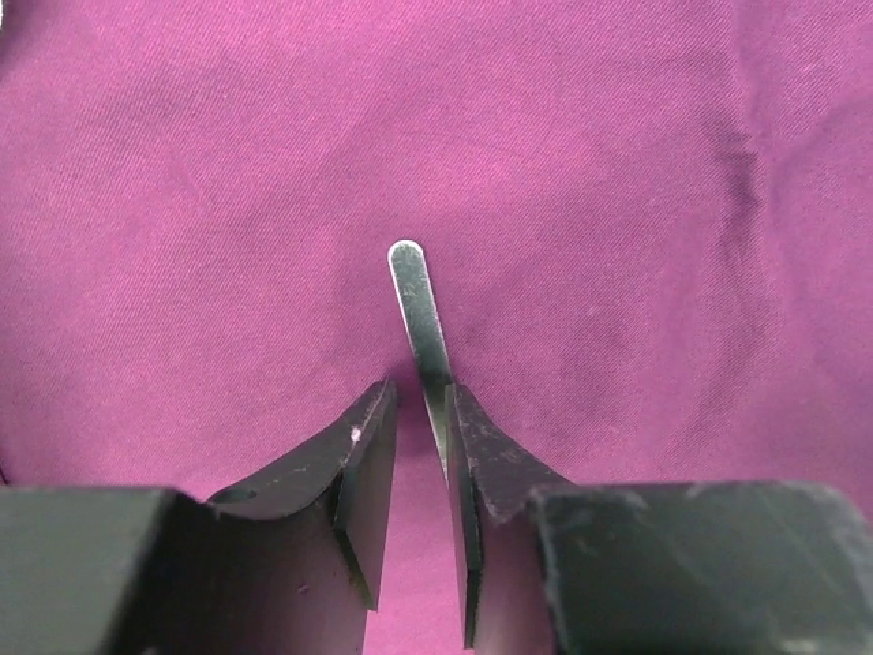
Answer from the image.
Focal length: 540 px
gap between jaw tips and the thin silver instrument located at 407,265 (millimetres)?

36 mm

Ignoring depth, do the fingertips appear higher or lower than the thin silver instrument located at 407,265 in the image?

lower

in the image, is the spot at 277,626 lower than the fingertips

yes

